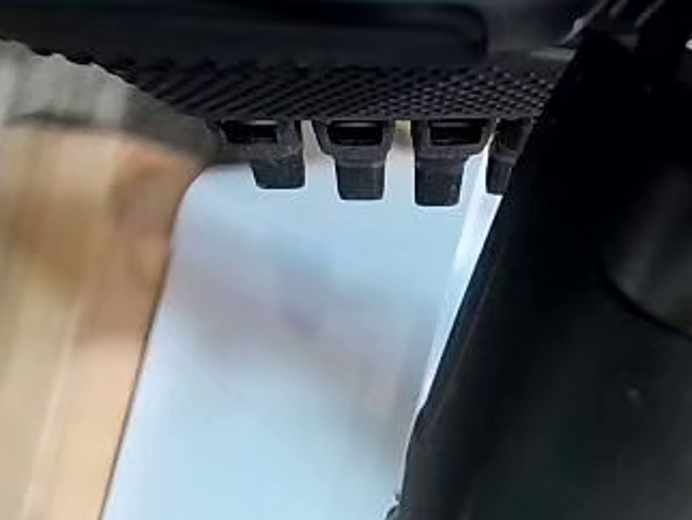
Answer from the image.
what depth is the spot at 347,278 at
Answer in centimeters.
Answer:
40.0 centimeters
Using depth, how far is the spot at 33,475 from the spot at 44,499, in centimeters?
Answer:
2.0 centimeters
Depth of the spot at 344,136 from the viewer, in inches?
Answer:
5.7 inches
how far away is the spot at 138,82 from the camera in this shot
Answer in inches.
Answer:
3.5 inches
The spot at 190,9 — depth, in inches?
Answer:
2.2 inches
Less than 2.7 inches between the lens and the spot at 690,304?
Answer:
yep
